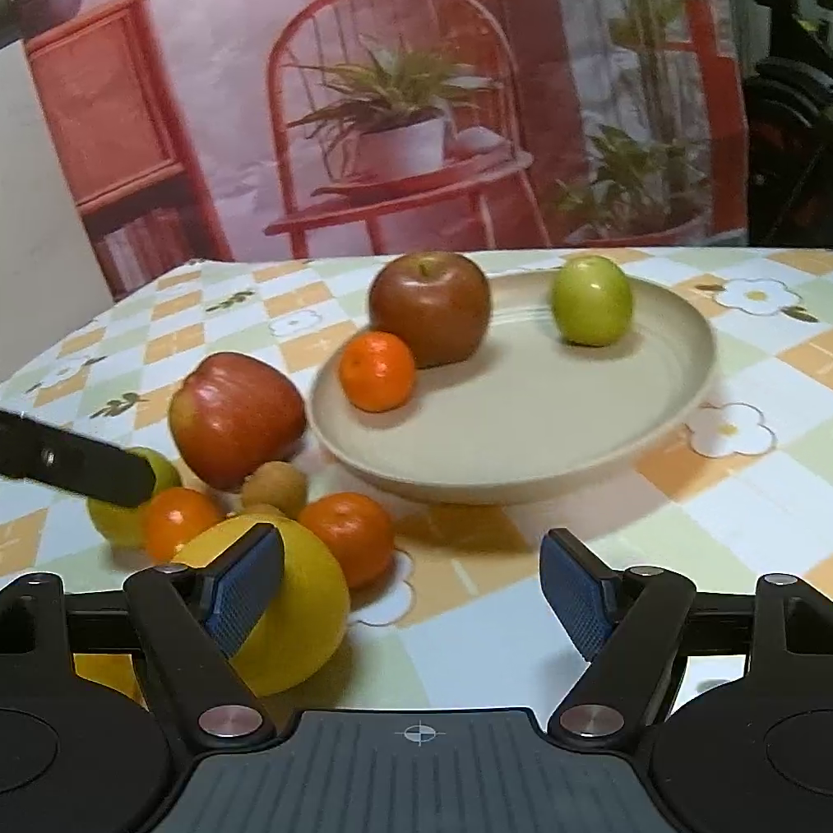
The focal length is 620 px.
What distance separates the beige plate from the camera? No need to be exact. Reply in plain English. -> That's 0.28 m.
What distance separates the yellow lemon at [297, 636] from the camera? No need to be exact. Reply in plain English. -> That's 0.14 m.
What distance separates the red apple at [237, 418] from the camera? No need to be exact. Reply in plain English. -> That's 0.26 m.
What distance separates the green fruit at [589, 292] from the camera? No need to be exact. Reply in plain English. -> That's 0.30 m.
